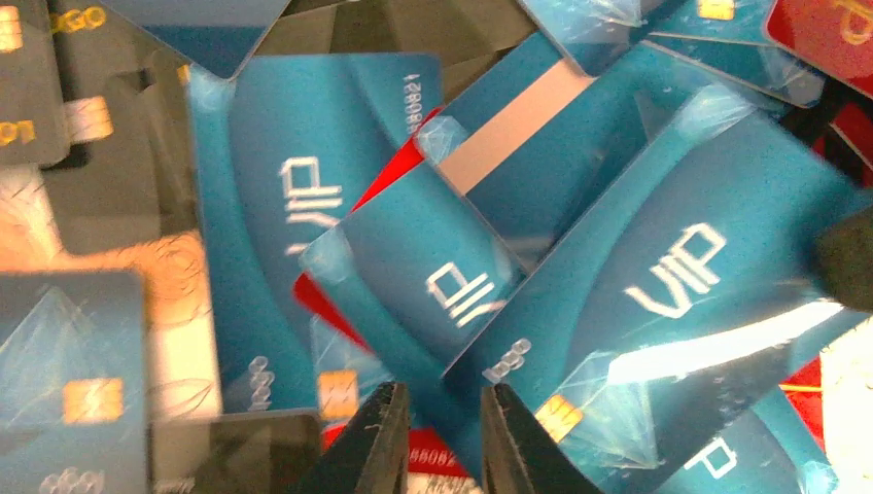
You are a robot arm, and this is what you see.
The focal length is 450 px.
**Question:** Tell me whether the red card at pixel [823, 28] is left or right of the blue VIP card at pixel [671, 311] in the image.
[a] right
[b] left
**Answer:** [a]

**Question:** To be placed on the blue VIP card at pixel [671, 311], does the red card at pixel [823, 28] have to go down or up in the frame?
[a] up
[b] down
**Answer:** [b]

